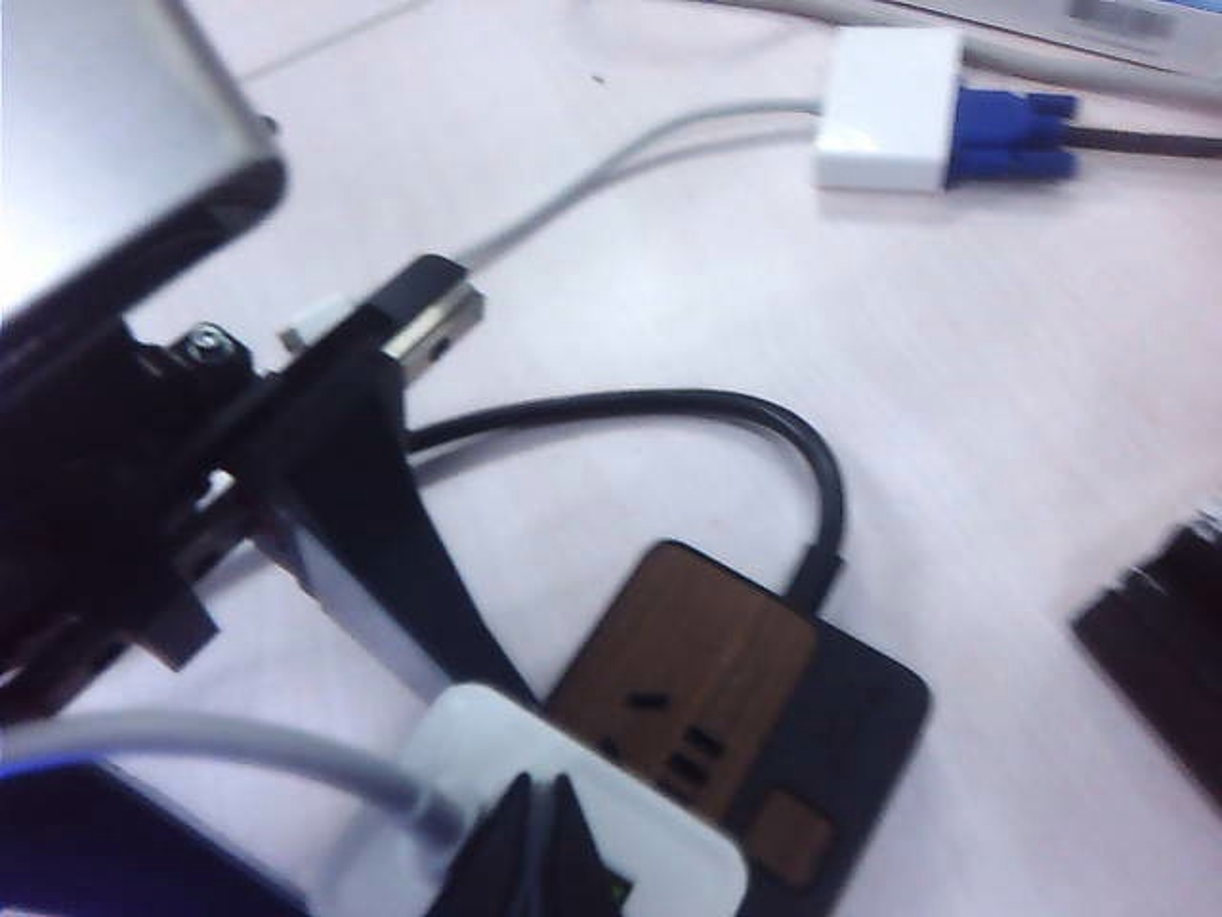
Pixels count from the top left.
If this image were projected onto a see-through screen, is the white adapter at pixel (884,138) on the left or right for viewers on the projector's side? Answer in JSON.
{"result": "right"}

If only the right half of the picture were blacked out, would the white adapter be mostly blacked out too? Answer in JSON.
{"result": "yes"}

